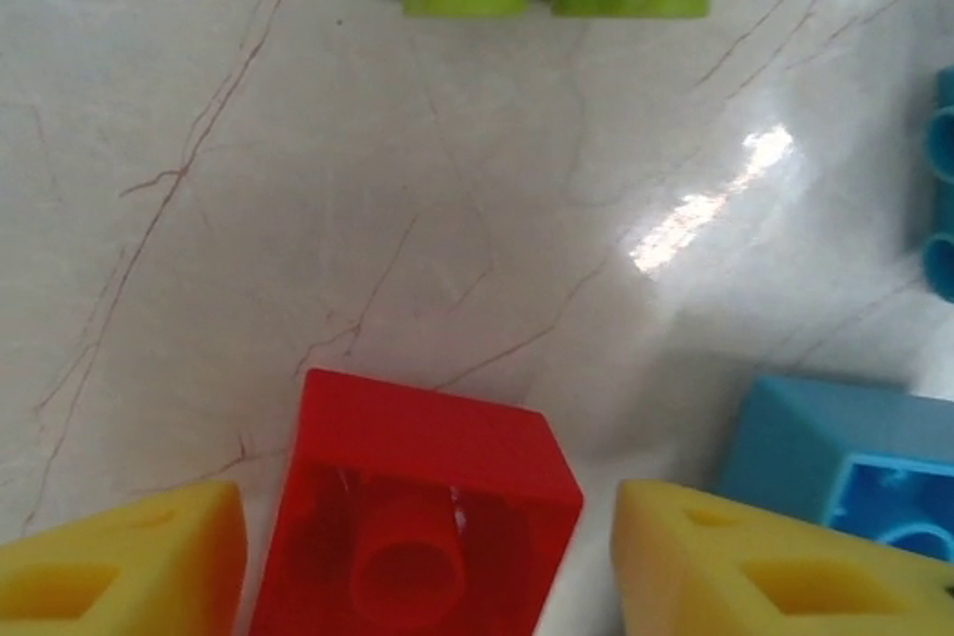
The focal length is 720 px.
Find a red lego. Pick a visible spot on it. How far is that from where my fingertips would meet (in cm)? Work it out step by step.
Where the fingertips would meet: at (428, 518), depth ≈ 9.3 cm
Red lego: at (430, 505), depth ≈ 8.0 cm
Forward = object depth - fingertip depth = 8.0 - 9.3 = -1.3 cm
Right of the fingertips ≈ 0.0 cm
Down from the fingertips ≈ -0.7 cm
Straight-line distance = √(forward² + right² + down²) = √((-1.3)² + 0.0² + (-0.7)²) = 1.5 cm
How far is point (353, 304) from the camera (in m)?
0.09
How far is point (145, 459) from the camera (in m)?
0.10
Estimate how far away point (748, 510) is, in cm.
7.8
